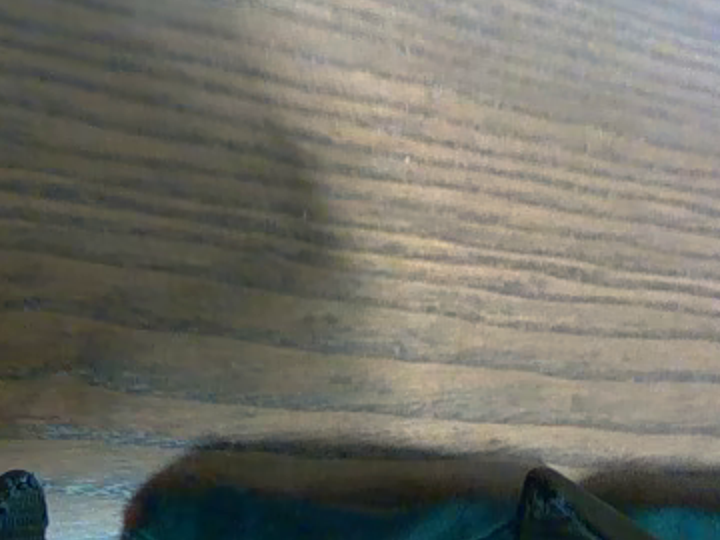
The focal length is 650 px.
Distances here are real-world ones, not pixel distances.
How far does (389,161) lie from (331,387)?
5.3 cm

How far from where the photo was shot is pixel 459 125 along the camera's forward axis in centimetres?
16.4

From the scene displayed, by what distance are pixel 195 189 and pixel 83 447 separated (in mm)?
53

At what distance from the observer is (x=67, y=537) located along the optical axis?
10.9 centimetres

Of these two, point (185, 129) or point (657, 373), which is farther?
point (657, 373)

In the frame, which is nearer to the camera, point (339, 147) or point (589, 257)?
point (339, 147)

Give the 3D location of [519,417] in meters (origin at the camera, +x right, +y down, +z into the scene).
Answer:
(0.039, 0.037, 0.170)

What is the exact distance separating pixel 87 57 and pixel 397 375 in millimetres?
93

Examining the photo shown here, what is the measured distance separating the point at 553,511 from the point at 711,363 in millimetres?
152

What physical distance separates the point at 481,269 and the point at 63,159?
0.101m

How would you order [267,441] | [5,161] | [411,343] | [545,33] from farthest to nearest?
1. [545,33]
2. [411,343]
3. [267,441]
4. [5,161]

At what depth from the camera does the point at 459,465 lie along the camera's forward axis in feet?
0.520

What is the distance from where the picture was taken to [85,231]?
11.4 cm

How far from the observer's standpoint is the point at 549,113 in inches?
7.16

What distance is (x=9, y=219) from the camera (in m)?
0.107

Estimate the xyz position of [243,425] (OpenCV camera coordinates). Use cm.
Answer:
(-2.4, 3.1, 12.9)

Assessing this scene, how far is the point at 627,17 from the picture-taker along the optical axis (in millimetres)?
202

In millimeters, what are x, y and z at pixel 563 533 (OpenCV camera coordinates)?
(25, 32, 84)

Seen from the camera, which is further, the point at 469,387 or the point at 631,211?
the point at 631,211

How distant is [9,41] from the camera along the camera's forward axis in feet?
0.355

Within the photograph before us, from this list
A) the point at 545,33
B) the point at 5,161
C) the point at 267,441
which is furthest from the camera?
the point at 545,33

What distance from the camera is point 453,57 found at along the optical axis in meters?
0.165
